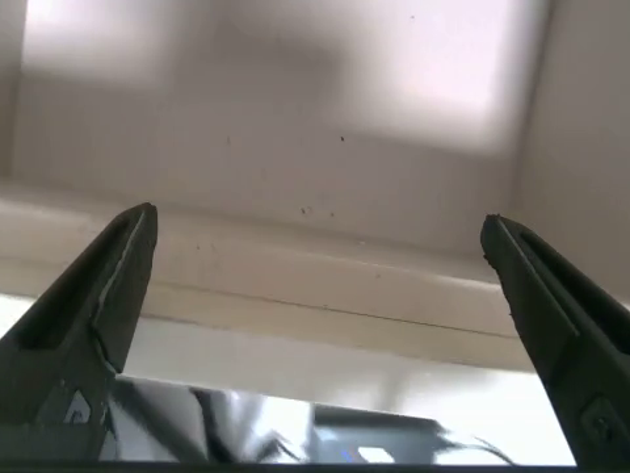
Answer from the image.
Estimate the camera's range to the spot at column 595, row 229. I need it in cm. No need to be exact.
21 cm.
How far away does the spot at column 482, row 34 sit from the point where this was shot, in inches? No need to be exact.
11 in.
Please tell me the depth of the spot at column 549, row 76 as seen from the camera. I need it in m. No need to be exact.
0.27 m.
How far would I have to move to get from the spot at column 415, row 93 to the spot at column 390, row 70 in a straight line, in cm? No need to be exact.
2 cm.
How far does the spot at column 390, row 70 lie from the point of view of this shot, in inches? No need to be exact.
11 in.
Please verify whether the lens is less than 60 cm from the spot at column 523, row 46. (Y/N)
Y.
